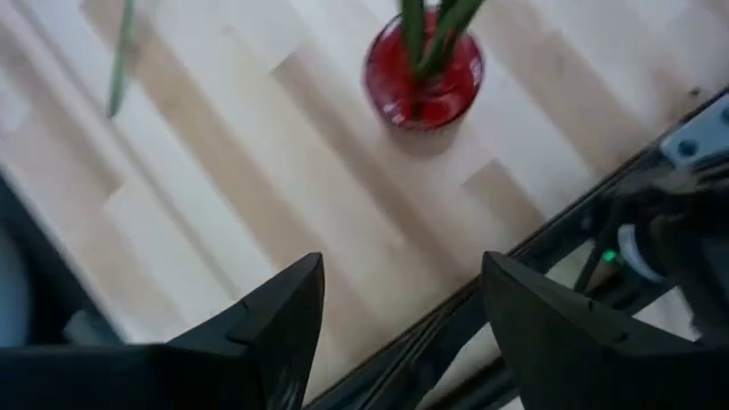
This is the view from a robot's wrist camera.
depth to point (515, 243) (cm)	26
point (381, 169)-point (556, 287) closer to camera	point (556, 287)
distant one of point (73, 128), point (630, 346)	point (73, 128)
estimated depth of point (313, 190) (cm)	28
